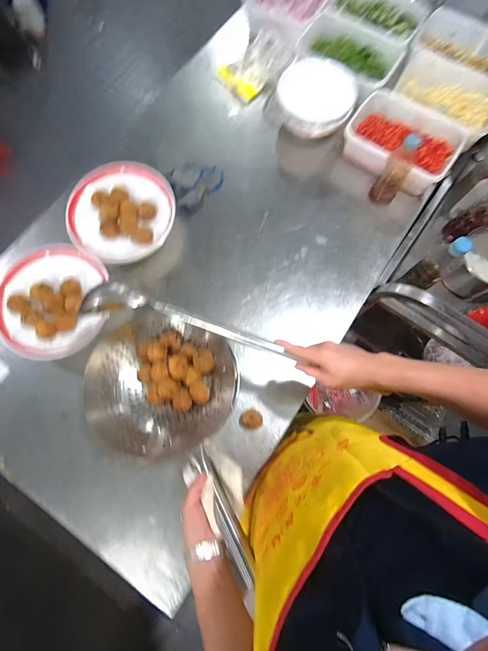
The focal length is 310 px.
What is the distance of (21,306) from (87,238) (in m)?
0.207

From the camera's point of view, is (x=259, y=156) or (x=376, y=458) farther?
(x=259, y=156)

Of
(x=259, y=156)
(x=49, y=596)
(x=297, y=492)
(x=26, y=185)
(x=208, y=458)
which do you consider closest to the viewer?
(x=297, y=492)

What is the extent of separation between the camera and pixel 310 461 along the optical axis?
419 mm

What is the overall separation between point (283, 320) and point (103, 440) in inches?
18.30

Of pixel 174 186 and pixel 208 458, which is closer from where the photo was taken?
pixel 208 458

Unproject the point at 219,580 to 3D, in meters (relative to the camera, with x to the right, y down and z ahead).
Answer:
(-0.036, 0.381, 0.467)

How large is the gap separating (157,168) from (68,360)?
513 mm

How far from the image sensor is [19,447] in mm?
644

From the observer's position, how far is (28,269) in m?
0.681

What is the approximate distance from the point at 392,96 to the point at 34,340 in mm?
1062

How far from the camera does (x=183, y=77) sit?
3.165 feet

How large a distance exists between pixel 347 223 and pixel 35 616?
172.3 cm

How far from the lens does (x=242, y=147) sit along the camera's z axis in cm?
93.1

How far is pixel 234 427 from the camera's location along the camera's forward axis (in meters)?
0.674

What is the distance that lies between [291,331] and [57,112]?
2.010 metres

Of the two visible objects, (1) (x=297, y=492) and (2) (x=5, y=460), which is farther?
(2) (x=5, y=460)

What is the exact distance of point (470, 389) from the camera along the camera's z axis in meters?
0.391

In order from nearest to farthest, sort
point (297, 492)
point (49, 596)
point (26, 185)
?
point (297, 492)
point (49, 596)
point (26, 185)

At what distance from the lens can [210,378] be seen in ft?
2.216

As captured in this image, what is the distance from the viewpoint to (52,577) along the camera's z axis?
125.3 centimetres

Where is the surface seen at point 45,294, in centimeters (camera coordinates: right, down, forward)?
(-43.9, -7.0, 69.2)

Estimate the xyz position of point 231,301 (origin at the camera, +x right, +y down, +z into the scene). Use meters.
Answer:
(-0.031, -0.058, 0.752)
